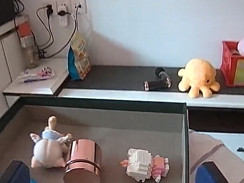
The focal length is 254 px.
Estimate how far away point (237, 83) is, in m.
1.110
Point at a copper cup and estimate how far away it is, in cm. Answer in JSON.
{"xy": [83, 165], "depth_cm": 29.0}
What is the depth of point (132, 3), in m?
1.239
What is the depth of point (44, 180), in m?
0.324
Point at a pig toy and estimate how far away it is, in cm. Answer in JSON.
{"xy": [46, 147], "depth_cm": 33.0}
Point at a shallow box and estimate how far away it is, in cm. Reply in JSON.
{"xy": [184, 159], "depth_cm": 29.5}
